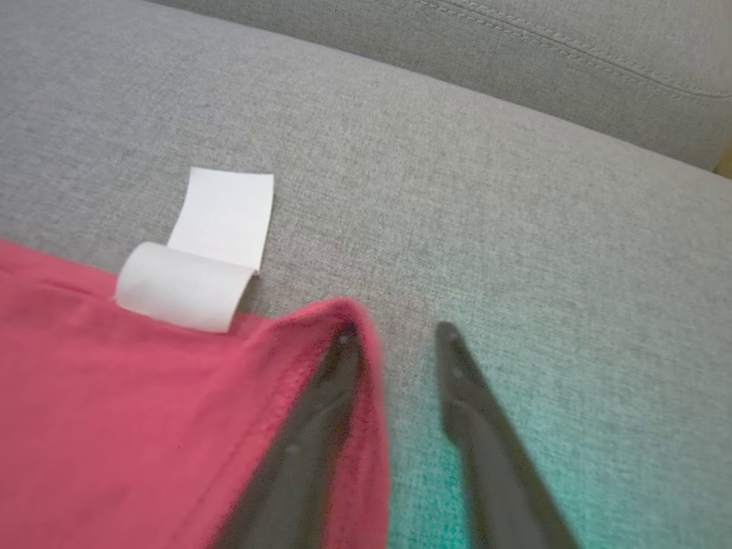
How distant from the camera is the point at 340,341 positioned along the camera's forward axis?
0.300 feet

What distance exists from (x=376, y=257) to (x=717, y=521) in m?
0.124

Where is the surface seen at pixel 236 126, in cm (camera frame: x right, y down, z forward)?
(-4.5, -5.2, 13.8)

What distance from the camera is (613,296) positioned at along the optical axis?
12.2 centimetres

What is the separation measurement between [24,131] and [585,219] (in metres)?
0.195

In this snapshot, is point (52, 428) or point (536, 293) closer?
point (52, 428)

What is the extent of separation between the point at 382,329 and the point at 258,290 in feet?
0.118

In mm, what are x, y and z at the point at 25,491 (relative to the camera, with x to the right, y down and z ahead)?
(-69, 44, 74)

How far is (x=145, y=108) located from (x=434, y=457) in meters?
0.147

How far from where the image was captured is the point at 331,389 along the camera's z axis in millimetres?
79

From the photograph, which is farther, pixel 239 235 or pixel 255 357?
pixel 239 235

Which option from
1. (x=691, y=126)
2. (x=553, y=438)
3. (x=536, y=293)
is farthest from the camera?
(x=691, y=126)

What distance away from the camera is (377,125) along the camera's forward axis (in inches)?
5.92

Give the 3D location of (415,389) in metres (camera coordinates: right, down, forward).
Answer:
(0.013, 0.031, 0.098)

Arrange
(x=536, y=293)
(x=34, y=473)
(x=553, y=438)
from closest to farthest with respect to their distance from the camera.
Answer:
(x=34, y=473)
(x=553, y=438)
(x=536, y=293)

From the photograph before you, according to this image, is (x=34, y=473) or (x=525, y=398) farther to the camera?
(x=525, y=398)

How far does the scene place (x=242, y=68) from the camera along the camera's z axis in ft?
0.522

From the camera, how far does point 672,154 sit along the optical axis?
0.277 meters

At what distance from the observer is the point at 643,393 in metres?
0.105

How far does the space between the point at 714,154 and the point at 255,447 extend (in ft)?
1.278

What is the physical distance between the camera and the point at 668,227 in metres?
0.146

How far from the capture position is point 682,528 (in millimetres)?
88

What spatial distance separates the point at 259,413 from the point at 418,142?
114 mm
